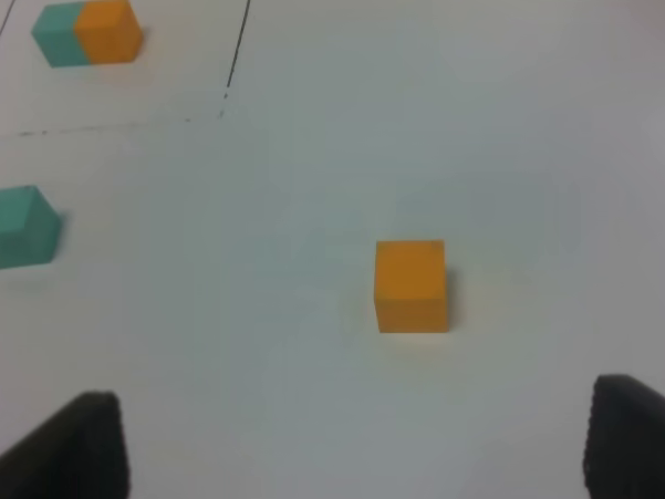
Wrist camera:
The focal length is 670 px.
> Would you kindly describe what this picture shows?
The picture shows orange and teal blocks on a pale surface with thin dark lines, with blurry dark gripper fingers at the lower corners.
> Could you check if the spot at [520, 195] is closer to the camera than 600 mm? Yes or no?
Yes
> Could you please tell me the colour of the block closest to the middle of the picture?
It is orange.
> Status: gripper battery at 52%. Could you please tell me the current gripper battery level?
The gripper battery is at 52%.
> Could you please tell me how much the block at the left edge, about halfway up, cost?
I'm sorry, but I can't tell its price from the photo.
